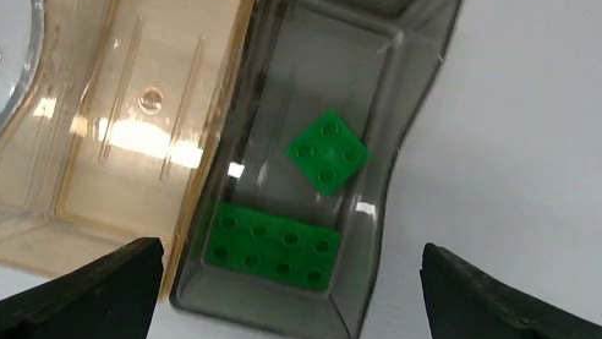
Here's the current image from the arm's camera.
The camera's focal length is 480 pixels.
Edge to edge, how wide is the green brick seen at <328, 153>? about 3.2cm
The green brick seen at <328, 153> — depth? about 23.5cm
